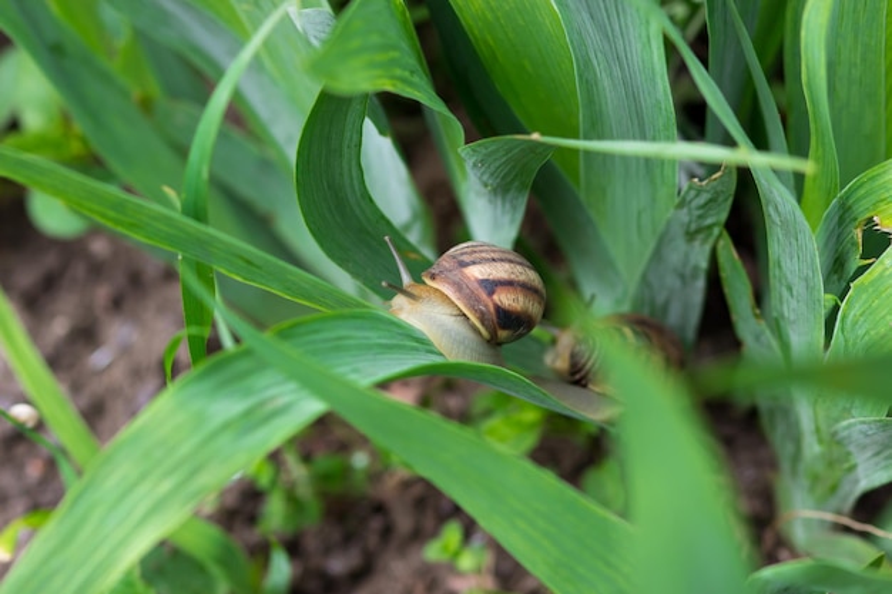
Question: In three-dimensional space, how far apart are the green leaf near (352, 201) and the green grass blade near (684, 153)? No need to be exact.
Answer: 0.11m

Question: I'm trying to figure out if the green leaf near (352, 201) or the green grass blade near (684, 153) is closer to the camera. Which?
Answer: the green grass blade

